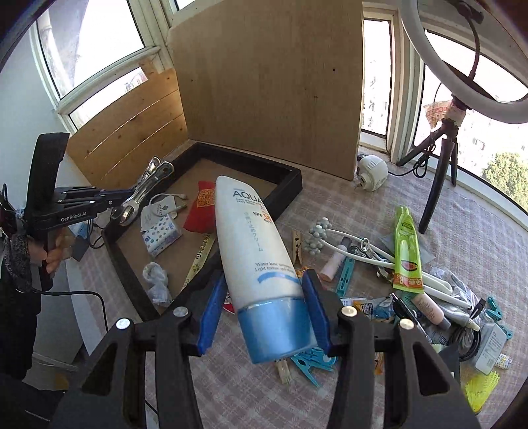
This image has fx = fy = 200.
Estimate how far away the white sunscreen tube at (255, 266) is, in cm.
11.3
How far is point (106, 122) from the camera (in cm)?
42.6
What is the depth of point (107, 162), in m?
0.467
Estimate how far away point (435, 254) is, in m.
0.237
